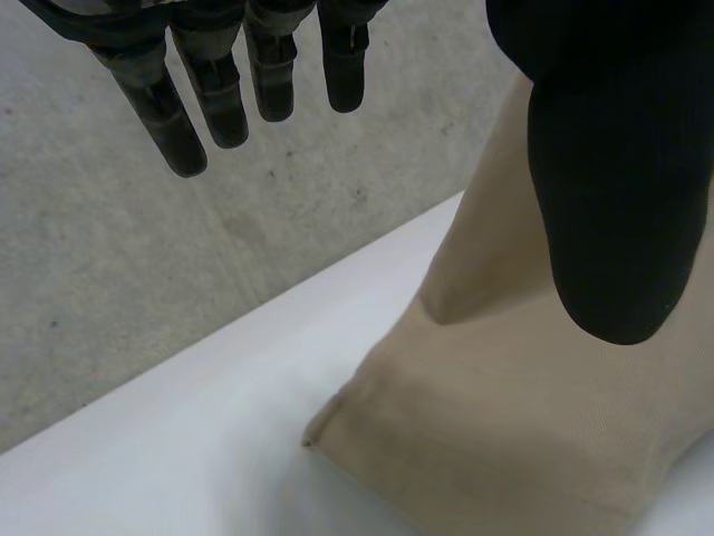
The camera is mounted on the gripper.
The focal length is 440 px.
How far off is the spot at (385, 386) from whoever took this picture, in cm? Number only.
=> 25.2
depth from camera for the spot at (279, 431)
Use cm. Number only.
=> 26.8
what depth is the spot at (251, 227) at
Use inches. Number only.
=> 23.1
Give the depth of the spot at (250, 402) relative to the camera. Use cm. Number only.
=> 32.2
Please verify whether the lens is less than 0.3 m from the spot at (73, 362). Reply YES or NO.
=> NO
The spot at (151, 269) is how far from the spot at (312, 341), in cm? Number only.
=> 26.3
